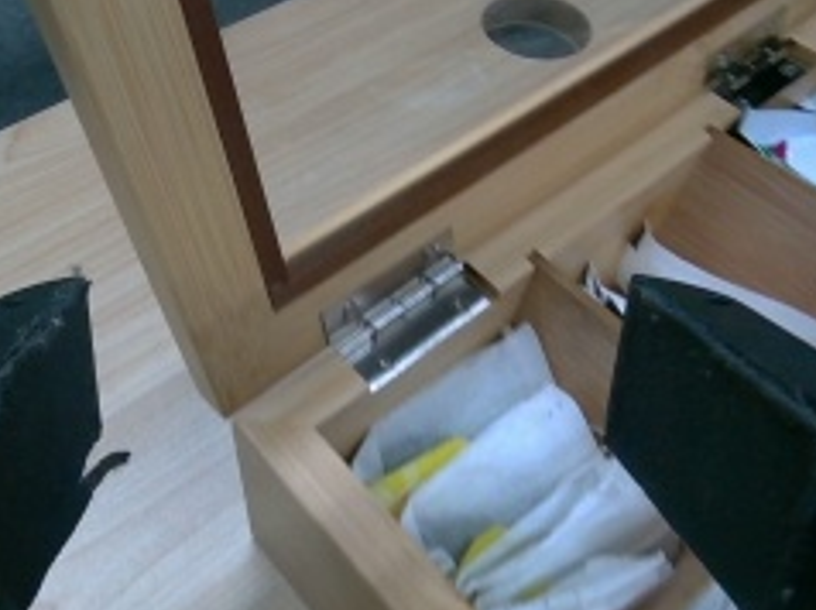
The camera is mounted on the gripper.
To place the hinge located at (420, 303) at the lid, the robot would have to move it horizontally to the left in the image.
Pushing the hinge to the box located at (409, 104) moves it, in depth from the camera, farther
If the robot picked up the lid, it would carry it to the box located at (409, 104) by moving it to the right in the frame.
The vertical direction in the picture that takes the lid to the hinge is down.
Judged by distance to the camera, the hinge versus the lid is closer.
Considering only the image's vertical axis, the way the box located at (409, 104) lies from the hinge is up.
